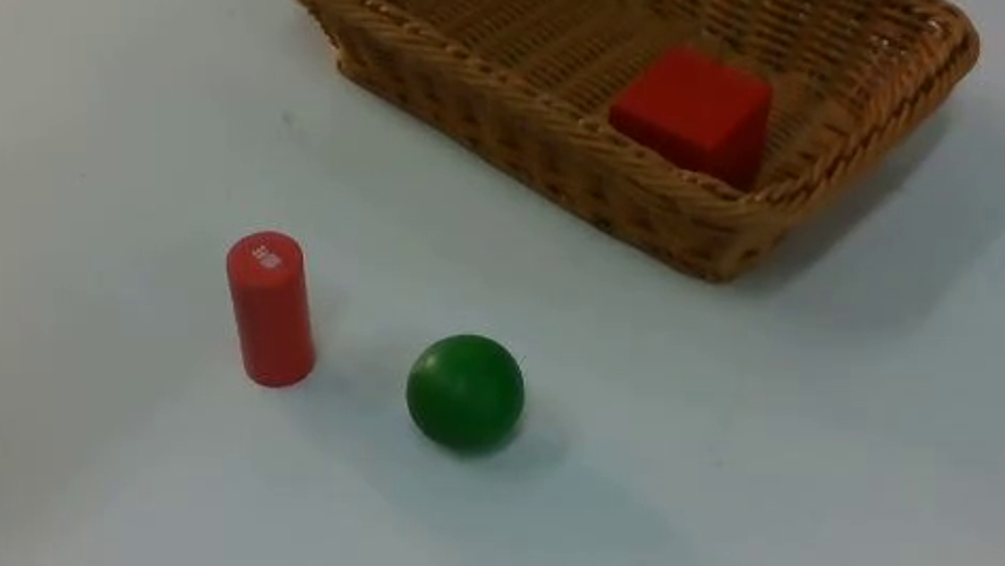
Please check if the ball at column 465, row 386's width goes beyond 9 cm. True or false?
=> False
